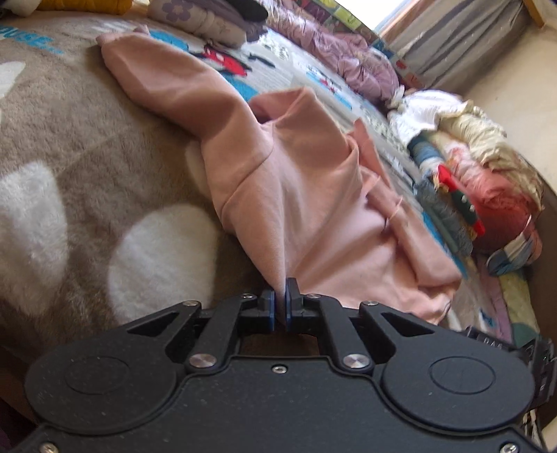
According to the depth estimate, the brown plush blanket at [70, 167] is 11.0 cm from the camera.
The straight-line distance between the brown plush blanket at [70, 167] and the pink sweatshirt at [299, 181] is 15.6 cm.
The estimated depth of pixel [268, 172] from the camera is 15.7 cm.
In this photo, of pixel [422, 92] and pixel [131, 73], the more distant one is pixel [422, 92].
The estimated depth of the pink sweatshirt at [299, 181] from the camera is 18.7 cm.
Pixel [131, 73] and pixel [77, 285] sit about 17.3 cm from each other.
